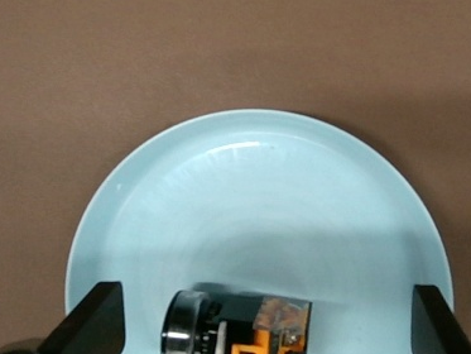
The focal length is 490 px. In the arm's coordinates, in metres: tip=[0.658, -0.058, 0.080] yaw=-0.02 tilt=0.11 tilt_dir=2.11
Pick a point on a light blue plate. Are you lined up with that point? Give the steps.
Light blue plate: pixel (259, 201)
Spot straight below the gripper: (288, 250)
Error right in the picture ~ -0.013 m
Error up in the picture ~ 0.025 m
Picture right, in the arm's axes = (cos(yaw), sin(yaw)) = (cos(-0.02), sin(-0.02)) = (1.000, -0.020)
Picture up, in the arm's axes = (-sin(yaw), cos(yaw)) = (0.020, 1.000)
Move = error right * picture right + error up * picture up = -0.013 * (1.000, -0.020) + 0.025 * (0.020, 1.000) = (-0.012, 0.025) m
New position = tip + move = (0.658, -0.058) + (-0.012, 0.025) = (0.646, -0.033) m
Distance to move = sqrt((-0.012)**2 + 0.025**2) = 0.028 m
Lined up (within 0.02 m)? 0.028 >= 0.02, so no
